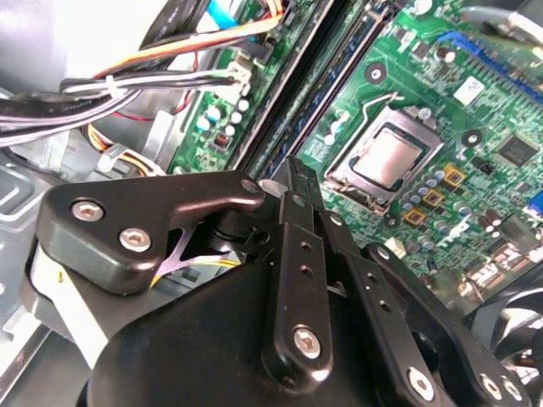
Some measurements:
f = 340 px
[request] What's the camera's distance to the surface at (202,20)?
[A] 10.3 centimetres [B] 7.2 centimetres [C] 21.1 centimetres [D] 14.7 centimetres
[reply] D
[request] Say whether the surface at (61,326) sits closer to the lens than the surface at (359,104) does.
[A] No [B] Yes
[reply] B
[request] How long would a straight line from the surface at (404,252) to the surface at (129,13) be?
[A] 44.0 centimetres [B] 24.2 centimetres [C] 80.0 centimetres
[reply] B
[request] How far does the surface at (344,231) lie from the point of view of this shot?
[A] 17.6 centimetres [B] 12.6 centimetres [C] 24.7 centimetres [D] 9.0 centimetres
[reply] B
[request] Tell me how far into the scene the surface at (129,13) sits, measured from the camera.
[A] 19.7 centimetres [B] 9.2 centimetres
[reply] A
